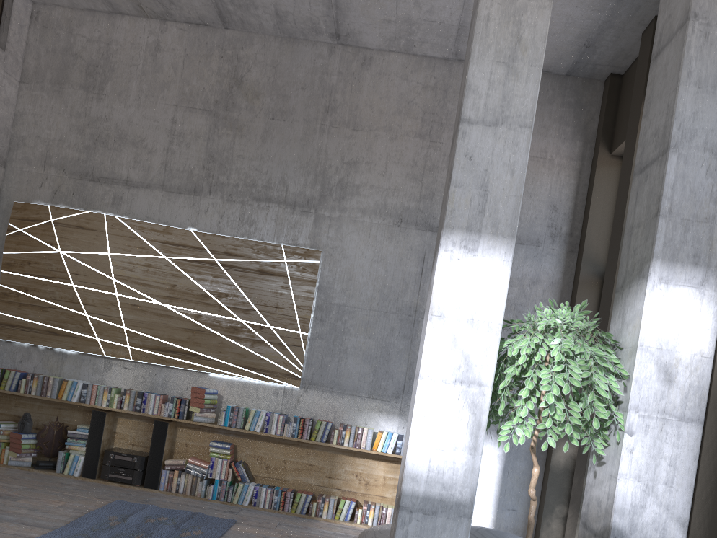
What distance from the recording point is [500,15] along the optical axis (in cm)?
375

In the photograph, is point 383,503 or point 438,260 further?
point 383,503

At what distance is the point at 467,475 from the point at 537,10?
2.59 m

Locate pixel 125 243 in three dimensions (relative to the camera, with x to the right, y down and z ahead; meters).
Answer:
(-2.50, -0.27, 6.91)

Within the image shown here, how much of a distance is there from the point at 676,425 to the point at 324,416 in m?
4.08

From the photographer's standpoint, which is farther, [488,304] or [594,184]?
[594,184]

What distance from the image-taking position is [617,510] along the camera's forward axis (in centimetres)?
326

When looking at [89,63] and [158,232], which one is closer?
[158,232]

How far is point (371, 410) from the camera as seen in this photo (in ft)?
22.1

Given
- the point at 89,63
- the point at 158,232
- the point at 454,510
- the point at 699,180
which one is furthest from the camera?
the point at 89,63

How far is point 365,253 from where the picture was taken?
276 inches

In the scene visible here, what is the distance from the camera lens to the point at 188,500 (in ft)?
20.6

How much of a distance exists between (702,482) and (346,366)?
4.07 meters

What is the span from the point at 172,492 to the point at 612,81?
20.8 feet

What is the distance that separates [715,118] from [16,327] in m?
6.74

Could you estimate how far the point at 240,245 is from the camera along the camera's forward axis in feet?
23.2

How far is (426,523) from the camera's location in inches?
130

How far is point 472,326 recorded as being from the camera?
136 inches

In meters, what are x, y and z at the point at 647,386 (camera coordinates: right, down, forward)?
(1.56, 0.63, 3.37)

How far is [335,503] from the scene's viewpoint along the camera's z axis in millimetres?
6324

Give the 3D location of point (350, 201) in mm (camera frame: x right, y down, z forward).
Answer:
(-91, -725, 7127)

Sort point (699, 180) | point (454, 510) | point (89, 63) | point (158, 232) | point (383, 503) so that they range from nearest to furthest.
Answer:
point (454, 510)
point (699, 180)
point (383, 503)
point (158, 232)
point (89, 63)

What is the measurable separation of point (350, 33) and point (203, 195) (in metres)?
2.34
